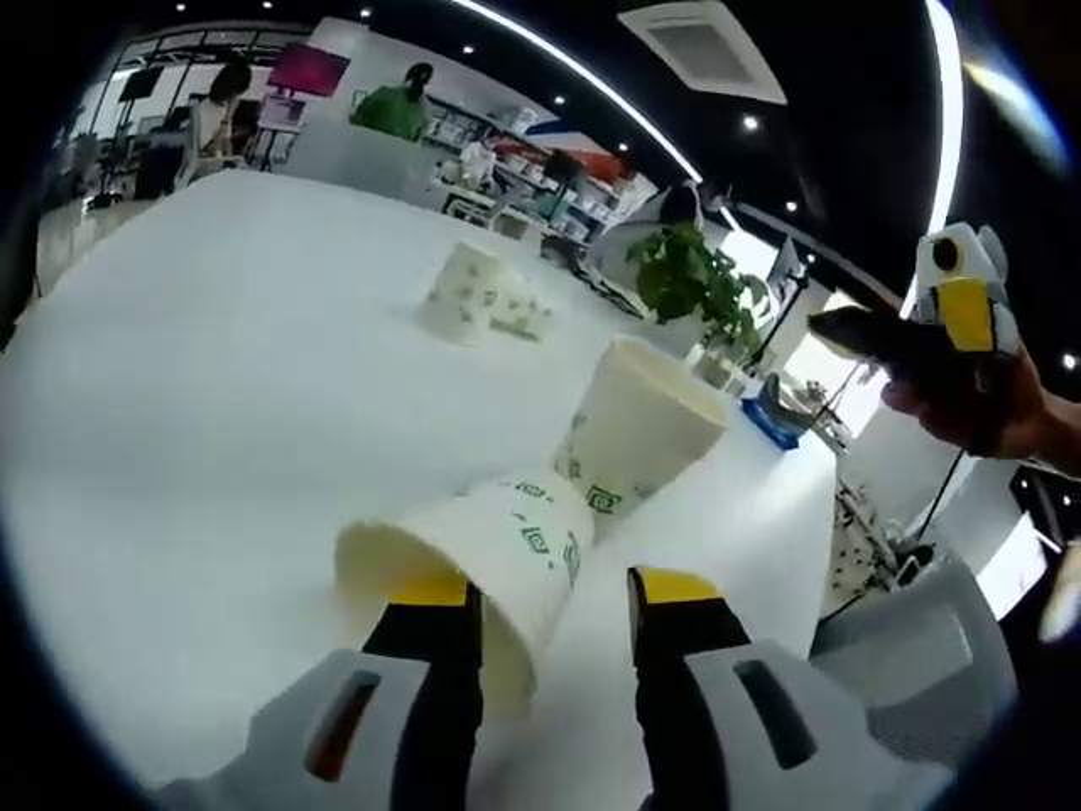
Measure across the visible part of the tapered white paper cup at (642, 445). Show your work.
Actual size: about 6.1 cm
Edges: (592, 383), (672, 481)
Size in pixels = sqrt((672 - 592)^2 + (481 - 383)^2) = 127 px
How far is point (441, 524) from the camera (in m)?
0.091
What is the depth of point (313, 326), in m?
0.222
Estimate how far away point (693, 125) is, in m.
3.060
